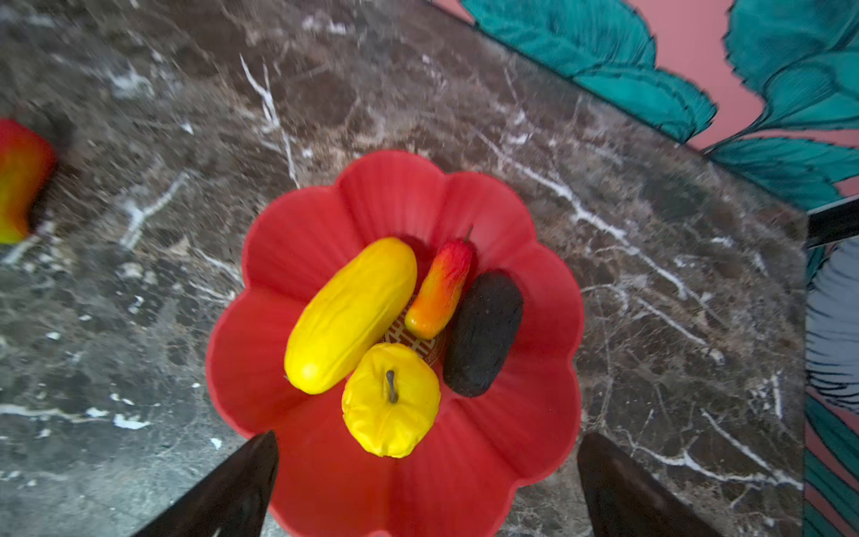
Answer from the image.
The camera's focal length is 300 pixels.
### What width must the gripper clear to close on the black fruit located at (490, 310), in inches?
1.7 in

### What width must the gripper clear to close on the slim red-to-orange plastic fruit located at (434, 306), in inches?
1.1 in

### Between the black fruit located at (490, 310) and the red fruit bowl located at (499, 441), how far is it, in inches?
roughly 3.5 in

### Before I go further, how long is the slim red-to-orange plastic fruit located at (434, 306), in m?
close to 0.093 m

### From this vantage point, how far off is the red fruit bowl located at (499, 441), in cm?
The depth is 21.8 cm.

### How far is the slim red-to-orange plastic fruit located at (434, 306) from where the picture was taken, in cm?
Looks like 22.3 cm.

